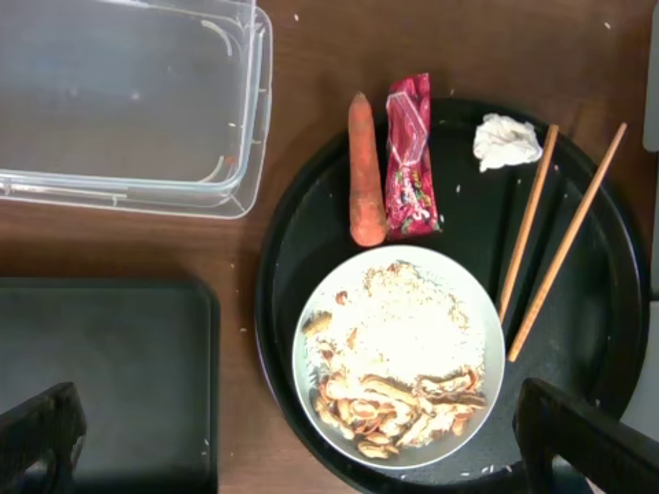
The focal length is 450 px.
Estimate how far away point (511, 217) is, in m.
0.423
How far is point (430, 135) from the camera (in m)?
0.415
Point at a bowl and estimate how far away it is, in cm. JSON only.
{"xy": [441, 269], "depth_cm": 39.5}
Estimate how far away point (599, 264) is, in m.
0.431
